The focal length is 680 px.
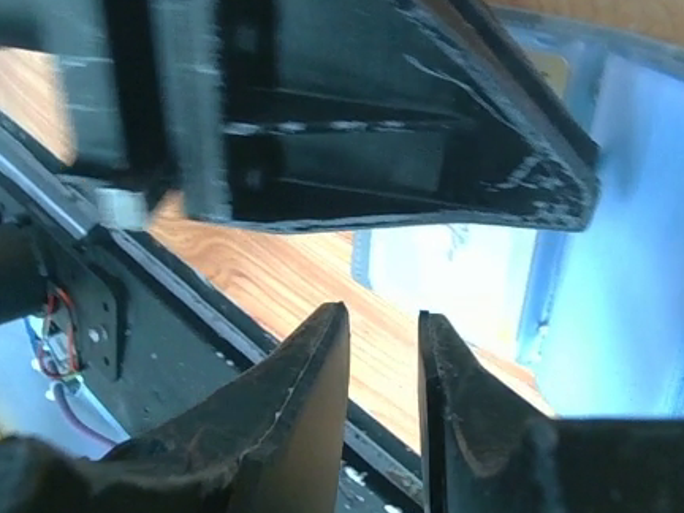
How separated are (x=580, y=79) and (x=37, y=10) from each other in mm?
120

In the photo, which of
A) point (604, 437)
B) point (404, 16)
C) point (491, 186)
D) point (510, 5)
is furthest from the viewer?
point (510, 5)

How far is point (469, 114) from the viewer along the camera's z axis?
136mm

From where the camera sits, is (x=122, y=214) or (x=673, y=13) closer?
(x=122, y=214)

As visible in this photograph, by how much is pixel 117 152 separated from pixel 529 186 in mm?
82

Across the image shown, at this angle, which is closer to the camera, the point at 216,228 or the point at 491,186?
the point at 491,186

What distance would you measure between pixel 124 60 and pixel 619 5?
117 millimetres

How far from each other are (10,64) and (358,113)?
383 mm

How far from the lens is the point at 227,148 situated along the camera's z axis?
133mm

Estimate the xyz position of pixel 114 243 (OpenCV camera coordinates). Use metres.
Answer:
(-0.131, -0.008, 0.412)

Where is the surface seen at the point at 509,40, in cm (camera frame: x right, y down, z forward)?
(3.6, -4.6, 14.1)

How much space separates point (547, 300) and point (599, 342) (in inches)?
1.21

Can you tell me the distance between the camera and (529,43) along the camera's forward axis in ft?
0.560

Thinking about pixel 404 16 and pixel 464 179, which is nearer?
pixel 404 16

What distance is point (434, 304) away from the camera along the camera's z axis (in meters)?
0.221

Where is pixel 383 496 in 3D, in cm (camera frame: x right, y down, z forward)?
(1.9, 10.0, 28.7)

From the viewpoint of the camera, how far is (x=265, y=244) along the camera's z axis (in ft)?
0.972

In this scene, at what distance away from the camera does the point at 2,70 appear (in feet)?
1.488

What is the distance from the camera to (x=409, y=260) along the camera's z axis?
22.3cm

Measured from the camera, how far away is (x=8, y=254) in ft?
1.436

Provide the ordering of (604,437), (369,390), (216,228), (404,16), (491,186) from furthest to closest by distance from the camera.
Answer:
(216,228) > (369,390) > (491,186) > (404,16) > (604,437)

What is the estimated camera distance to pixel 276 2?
0.128m

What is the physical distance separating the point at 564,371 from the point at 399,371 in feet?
0.287
